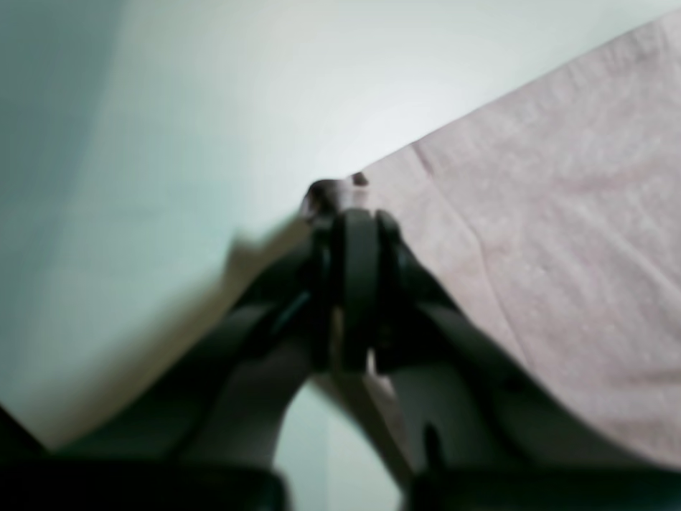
How far are pixel <31, 321> and the table seen at <166, 141> from each other? Round it. Say it as you would aloud.
Three inches
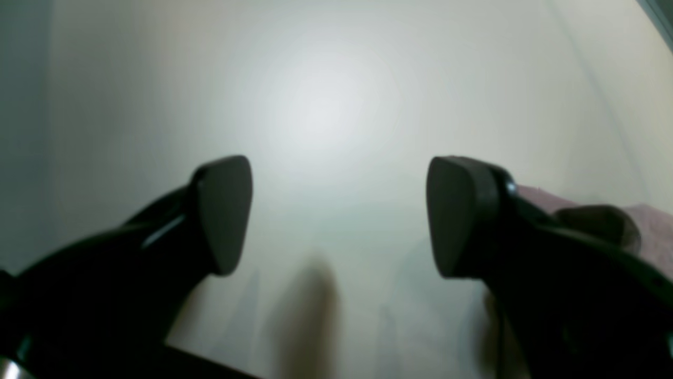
How far are pixel <157, 67> and the bare table seen at <326, 95> from each other? Round it. Say it as you would aloud.
Four inches
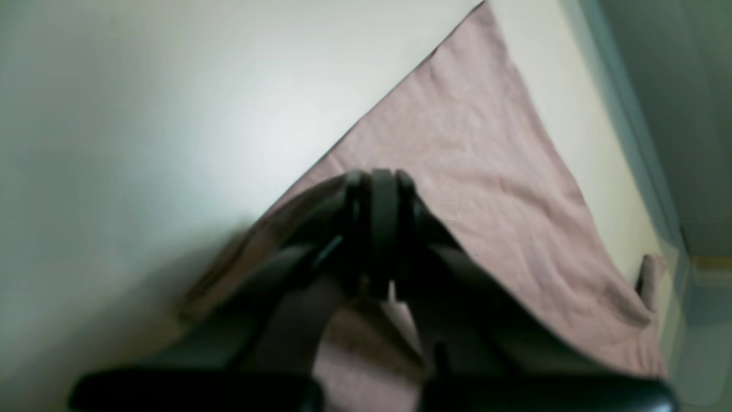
How far are the table seen at <143, 115> and pixel <426, 49> from each other? Round it. Say it as you would aloud.
Nine inches
